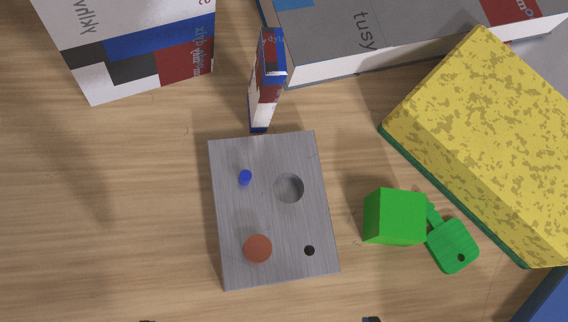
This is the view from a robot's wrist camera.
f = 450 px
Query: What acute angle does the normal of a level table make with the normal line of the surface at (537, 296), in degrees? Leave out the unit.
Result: 90
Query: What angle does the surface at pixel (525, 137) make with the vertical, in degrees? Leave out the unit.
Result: 90
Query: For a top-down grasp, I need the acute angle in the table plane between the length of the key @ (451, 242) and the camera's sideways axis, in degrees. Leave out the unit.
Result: 60
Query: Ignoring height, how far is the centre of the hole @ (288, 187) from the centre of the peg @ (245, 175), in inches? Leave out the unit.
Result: 0.8
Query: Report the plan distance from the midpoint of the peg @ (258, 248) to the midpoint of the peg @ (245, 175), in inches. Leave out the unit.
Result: 1.3
